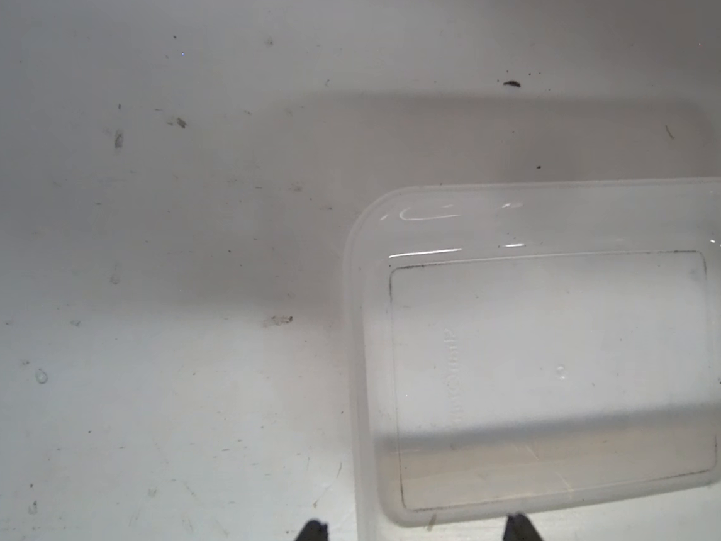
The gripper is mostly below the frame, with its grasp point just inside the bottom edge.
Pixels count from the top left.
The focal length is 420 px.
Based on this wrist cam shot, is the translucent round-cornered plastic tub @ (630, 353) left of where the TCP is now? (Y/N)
N.
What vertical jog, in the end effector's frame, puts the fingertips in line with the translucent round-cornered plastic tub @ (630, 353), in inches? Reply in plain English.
The up/down offset of the translucent round-cornered plastic tub @ (630, 353) from the tool axis, in the gripper's own frame, is 1.0 in down.
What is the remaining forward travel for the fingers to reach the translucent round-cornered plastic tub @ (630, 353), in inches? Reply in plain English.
In the pointing direction, the distance still to close between the jaws and the translucent round-cornered plastic tub @ (630, 353) is 4.2 in.
